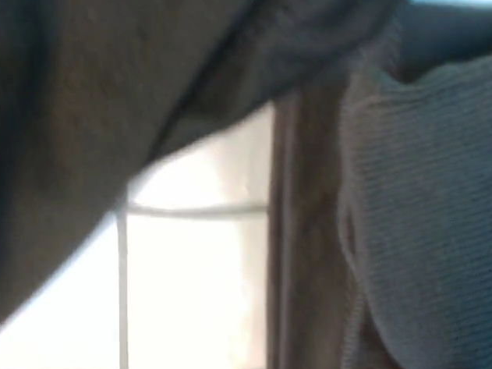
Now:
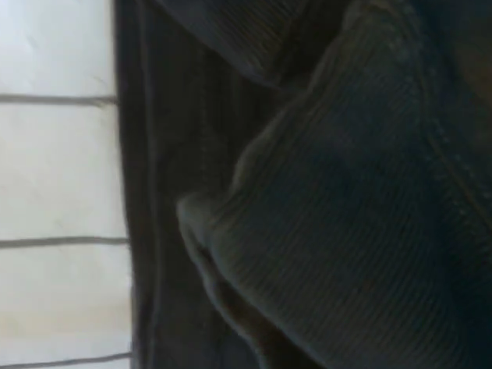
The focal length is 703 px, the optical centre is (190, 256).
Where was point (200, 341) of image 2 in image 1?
out of view
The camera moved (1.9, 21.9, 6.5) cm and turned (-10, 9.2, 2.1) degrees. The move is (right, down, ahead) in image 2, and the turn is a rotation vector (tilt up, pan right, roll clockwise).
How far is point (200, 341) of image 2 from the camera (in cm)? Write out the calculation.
Match in image 1: out of view, so can't triangulate
Depth ≈ 20.7 cm
